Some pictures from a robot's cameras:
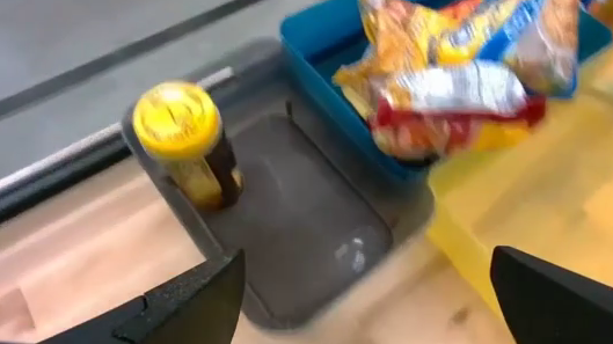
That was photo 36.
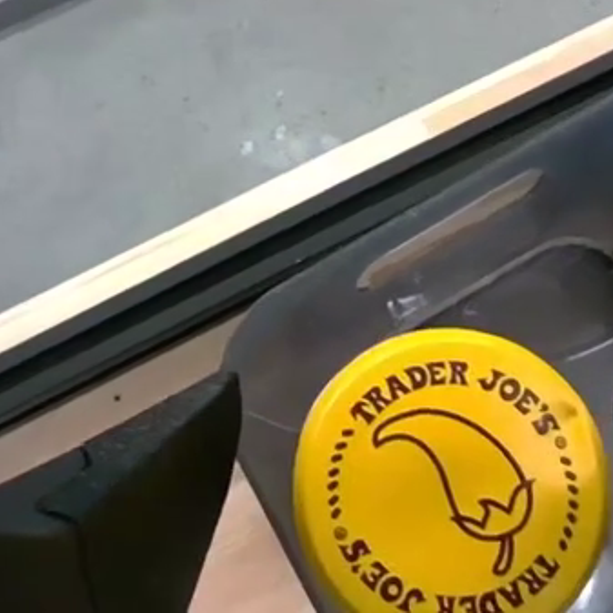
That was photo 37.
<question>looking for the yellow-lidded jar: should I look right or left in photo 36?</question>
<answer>left</answer>
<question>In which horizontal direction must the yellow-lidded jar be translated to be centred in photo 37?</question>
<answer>left</answer>
